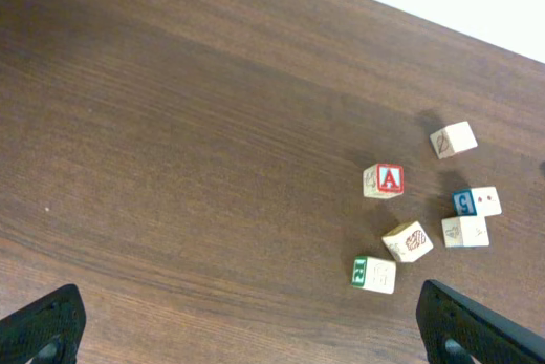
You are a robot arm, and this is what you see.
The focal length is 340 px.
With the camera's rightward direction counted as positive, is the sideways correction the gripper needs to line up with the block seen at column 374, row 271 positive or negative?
positive
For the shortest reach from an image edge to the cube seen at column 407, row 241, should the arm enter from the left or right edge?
right
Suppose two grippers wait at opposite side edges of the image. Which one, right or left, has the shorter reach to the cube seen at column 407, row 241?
right
